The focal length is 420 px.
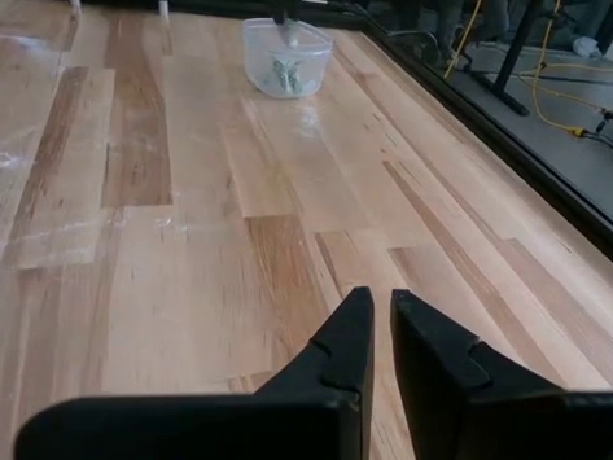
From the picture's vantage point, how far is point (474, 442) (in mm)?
53

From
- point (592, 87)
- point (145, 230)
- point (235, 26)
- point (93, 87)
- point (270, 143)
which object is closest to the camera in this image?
point (145, 230)

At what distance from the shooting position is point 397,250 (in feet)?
0.958

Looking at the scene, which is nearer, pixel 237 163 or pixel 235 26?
pixel 237 163

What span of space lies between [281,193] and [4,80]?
27.5cm

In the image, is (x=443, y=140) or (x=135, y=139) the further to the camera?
(x=443, y=140)

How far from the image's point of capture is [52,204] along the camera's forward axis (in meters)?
0.282

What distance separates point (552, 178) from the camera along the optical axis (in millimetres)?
370

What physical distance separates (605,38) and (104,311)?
4.896m

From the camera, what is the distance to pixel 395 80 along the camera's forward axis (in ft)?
1.804

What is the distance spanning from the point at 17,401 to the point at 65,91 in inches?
11.89

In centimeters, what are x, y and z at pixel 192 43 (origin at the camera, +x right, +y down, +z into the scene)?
(-14.1, -23.3, 54.0)

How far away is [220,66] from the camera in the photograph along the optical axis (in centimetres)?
49.6

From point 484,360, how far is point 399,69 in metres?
0.589

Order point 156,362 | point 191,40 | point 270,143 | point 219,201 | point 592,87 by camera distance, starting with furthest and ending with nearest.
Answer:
point 592,87, point 191,40, point 270,143, point 219,201, point 156,362

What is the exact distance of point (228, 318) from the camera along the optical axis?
0.758ft

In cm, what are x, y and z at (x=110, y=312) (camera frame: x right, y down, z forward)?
(-10.0, 4.3, 22.4)

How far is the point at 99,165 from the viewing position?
0.320 metres

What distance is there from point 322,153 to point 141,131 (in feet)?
0.500

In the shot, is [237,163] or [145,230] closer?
[145,230]

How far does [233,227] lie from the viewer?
28.8 cm

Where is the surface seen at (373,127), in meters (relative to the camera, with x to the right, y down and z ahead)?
(0.071, -0.107, 0.435)

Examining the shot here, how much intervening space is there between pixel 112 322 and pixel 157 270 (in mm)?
40
